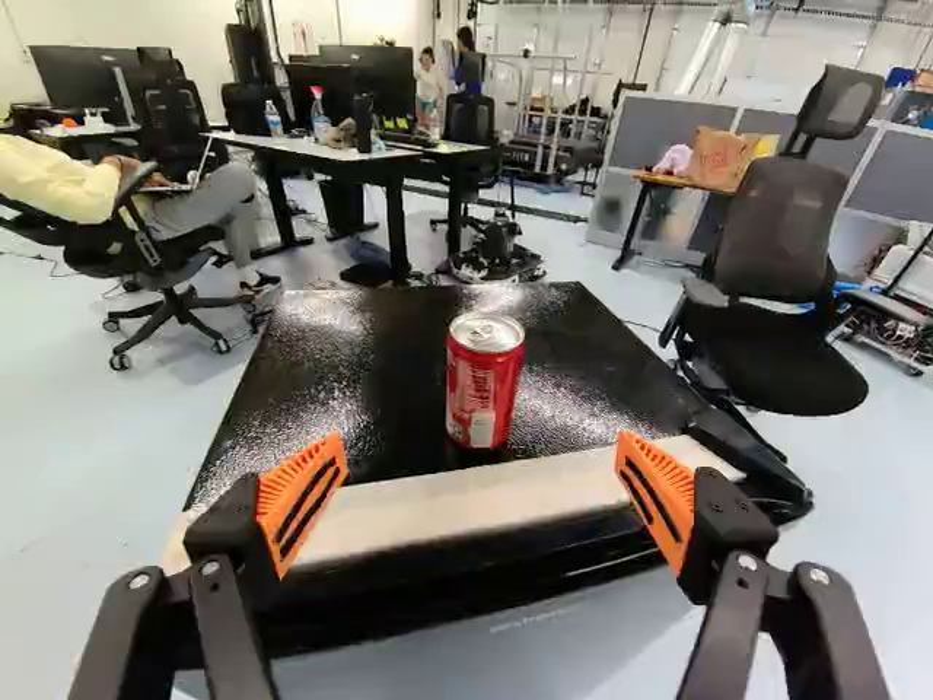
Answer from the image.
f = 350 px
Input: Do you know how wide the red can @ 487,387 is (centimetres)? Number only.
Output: 5.5
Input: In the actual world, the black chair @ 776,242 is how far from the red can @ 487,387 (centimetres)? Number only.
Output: 145.2
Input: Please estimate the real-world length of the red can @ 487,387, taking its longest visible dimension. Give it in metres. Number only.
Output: 0.109
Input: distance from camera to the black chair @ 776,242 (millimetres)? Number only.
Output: 1191
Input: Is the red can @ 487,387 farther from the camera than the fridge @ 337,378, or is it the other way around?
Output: fridge
